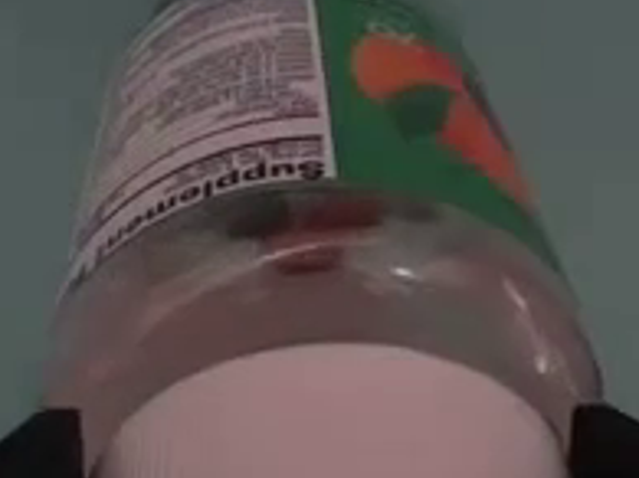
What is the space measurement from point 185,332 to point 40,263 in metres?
0.141

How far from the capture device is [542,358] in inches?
4.09

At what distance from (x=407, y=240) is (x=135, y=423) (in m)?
0.032

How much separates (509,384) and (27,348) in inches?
6.51

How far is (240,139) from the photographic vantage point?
4.59 inches

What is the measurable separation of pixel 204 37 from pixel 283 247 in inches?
1.73

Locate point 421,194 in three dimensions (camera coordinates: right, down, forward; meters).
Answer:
(0.010, -0.004, 0.110)

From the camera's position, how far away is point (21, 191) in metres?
0.225

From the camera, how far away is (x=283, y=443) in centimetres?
8.8

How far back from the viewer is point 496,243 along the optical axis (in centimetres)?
10.8

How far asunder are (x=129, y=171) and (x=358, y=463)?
52 millimetres

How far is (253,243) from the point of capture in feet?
0.343

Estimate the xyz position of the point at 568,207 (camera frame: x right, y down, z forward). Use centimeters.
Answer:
(5.8, -0.7, 25.7)

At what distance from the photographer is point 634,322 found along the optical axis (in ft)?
0.901

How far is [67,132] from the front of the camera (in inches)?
8.74

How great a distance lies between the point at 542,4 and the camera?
235mm

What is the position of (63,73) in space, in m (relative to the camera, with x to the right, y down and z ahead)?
(-0.053, -0.034, 0.217)
